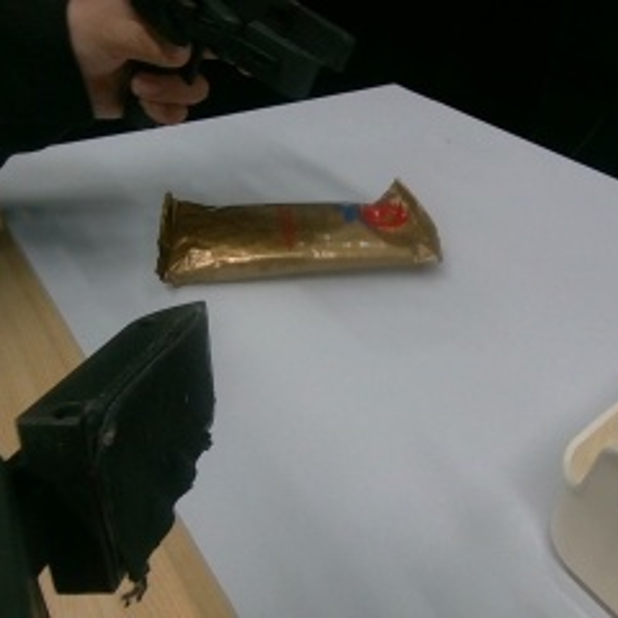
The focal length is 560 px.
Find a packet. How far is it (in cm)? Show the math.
Location: (243, 240)
Opposite edges: (159, 240), (434, 224)
Size in the image = √((434 - 159)² + (240 - 224)²) = 275 px
Real size ≈ 19.5 cm
Depth = focal length · real size / size in the image = 560 · 19.5 / 275 = 39.7 cm
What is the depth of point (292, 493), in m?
0.259
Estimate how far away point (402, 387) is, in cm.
31.6
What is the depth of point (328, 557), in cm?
23.5
